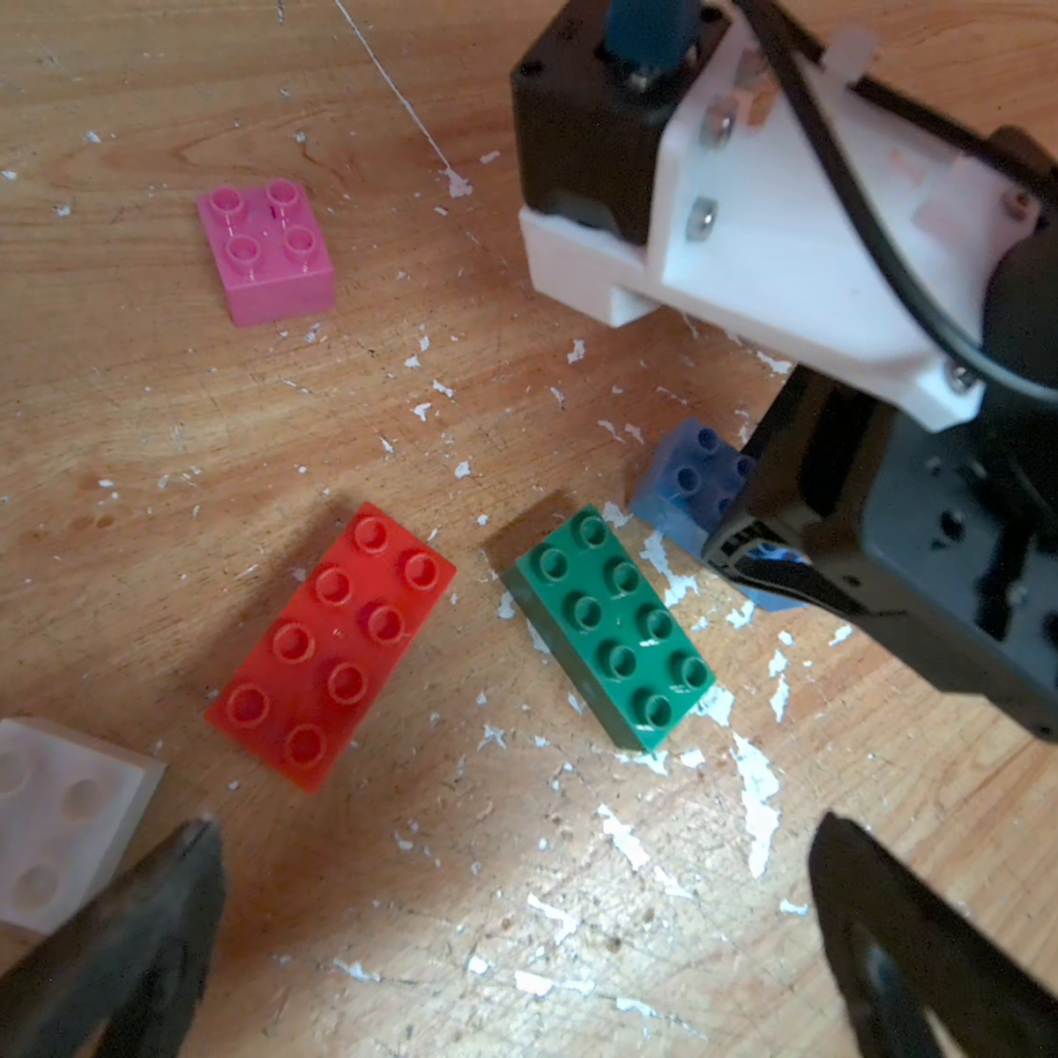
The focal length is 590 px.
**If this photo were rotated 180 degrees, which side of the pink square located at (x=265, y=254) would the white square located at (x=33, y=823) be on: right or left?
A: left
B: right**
B

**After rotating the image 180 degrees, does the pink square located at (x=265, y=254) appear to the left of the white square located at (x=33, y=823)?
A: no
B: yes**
B

